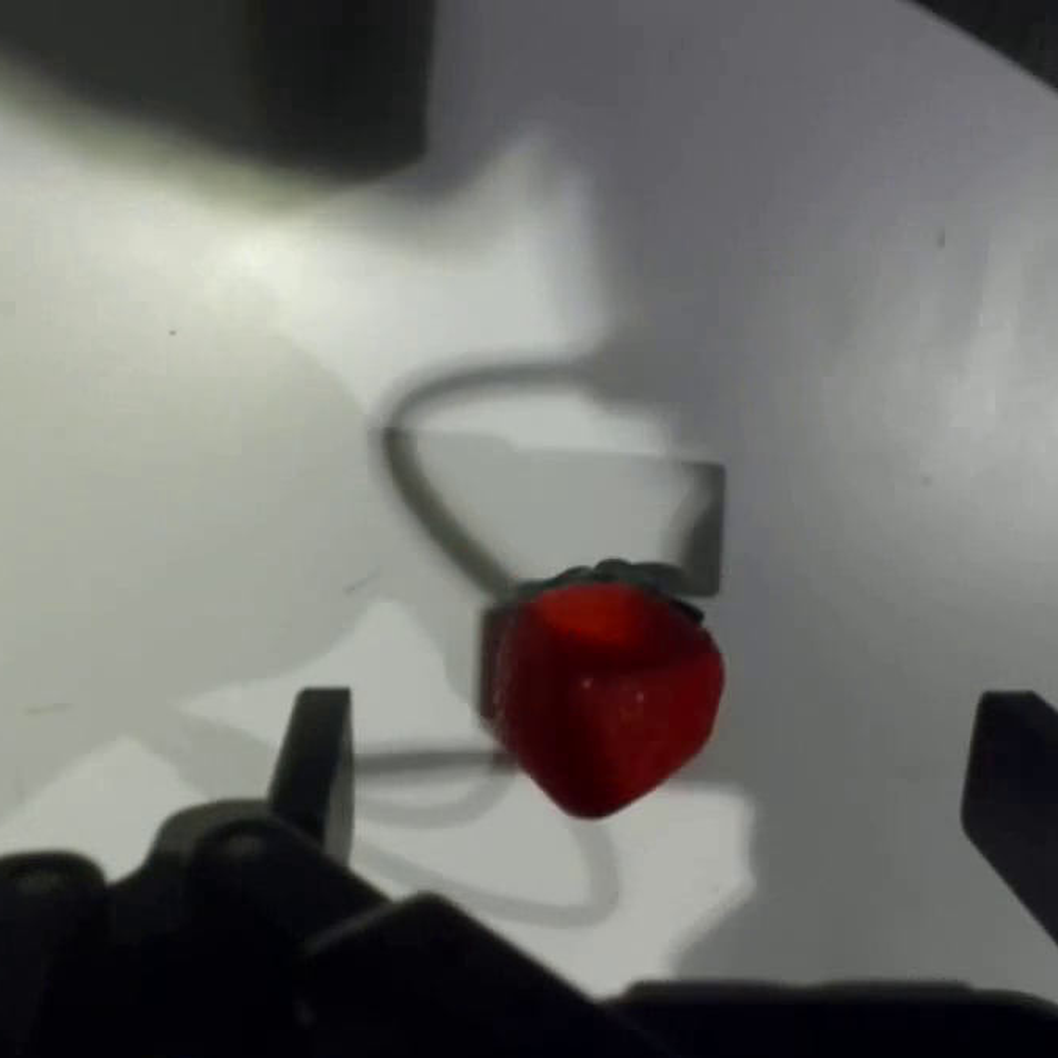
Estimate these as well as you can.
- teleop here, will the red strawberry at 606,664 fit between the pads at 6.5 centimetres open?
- yes
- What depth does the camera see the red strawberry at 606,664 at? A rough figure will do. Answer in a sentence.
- In this image, the depth of the red strawberry at 606,664 is roughly 23 centimetres.
